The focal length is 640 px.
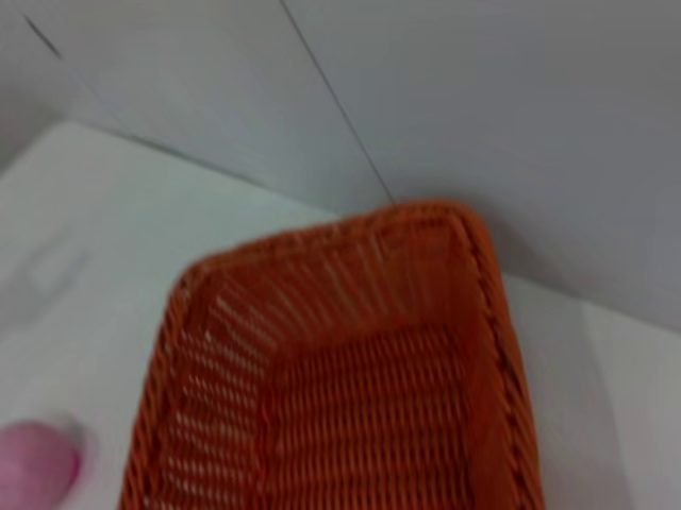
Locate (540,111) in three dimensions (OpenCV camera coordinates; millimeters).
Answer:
(85, -65, 288)

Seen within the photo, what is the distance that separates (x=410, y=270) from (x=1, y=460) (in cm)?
31.0

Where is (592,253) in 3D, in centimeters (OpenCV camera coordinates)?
(13.5, -0.2, 35.9)

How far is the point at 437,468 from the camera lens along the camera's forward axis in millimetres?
371

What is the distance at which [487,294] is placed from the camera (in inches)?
13.09

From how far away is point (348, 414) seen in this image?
16.27 inches

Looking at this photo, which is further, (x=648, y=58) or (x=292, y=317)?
(x=292, y=317)

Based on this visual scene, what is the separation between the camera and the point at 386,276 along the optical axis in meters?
0.41

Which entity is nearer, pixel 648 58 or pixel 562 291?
pixel 648 58

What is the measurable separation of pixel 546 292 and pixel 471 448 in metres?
0.12

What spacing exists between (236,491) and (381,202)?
215mm

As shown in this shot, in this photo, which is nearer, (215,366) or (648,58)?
(648,58)

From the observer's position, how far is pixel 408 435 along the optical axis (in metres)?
0.39

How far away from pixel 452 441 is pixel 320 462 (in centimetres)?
8.4

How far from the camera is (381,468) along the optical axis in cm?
38.4

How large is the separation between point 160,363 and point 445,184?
0.666 feet

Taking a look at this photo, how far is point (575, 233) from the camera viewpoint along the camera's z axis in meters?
0.35

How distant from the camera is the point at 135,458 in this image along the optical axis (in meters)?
0.36

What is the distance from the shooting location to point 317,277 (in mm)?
417

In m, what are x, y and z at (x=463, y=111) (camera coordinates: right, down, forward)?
(0.057, -0.073, 0.321)

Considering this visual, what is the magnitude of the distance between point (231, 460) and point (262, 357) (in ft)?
0.24
